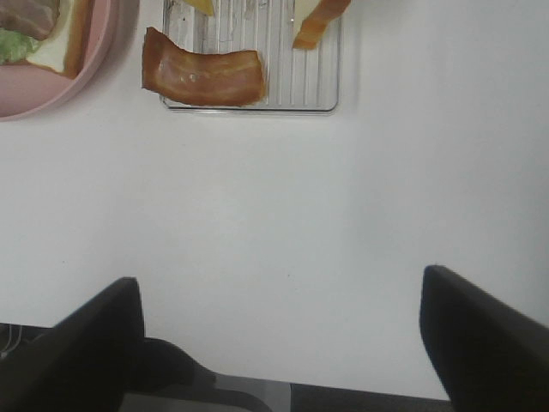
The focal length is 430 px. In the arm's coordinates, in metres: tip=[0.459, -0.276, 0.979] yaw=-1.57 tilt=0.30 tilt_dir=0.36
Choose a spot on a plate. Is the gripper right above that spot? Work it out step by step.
Plate: pixel (31, 89)
Where the gripper would land: (298, 204)
Gap right in the image ≈ -0.236 m
Gap up in the image ≈ 0.095 m
Image right, in the arm's axes = (cos(yaw), sin(yaw)) = (cos(-1.57), sin(-1.57)) = (0.001, -1.000)
Image up, in the arm's axes = (-sin(yaw), cos(yaw)) = (1.000, 0.001)
Move = gap right · image right + gap up · image up = -0.236 · (0.001, -1.000) + 0.095 · (1.000, 0.001) = (0.095, 0.236) m
Goal = tip + move = (0.459, -0.276) + (0.095, 0.236) = (0.554, -0.040) m
Distance to move = √(0.095² + 0.236²) = 0.254 m
Lined up (within 0.02 m)? 0.254 ≥ 0.02, so no
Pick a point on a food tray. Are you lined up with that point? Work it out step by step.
Food tray: pixel (302, 77)
Where the gripper would land: (298, 204)
Gap right in the image ≈ 0.002 m
Gap up in the image ≈ 0.105 m
Image right, in the arm's axes = (cos(yaw), sin(yaw)) = (cos(-1.57), sin(-1.57)) = (0.001, -1.000)
Image up, in the arm's axes = (-sin(yaw), cos(yaw)) = (1.000, 0.001)
Move = gap right · image right + gap up · image up = 0.002 · (0.001, -1.000) + 0.105 · (1.000, 0.001) = (0.105, -0.002) m
Goal = tip + move = (0.459, -0.276) + (0.105, -0.002) = (0.564, -0.278) m
Distance to move = √(0.105² + (-0.002)²) = 0.105 m
Lined up (within 0.02 m)? 0.105 ≥ 0.02, so no
